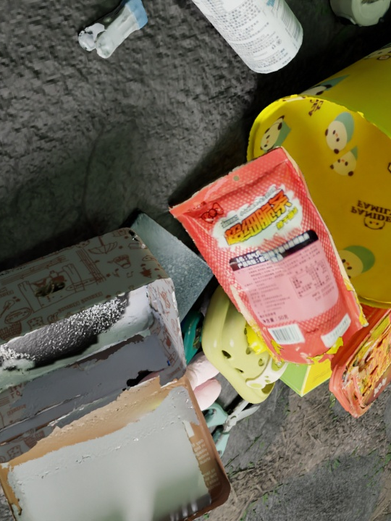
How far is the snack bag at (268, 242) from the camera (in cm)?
64.7
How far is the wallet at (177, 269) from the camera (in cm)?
62.8
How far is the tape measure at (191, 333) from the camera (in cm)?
69.9
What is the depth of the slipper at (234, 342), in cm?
74.9
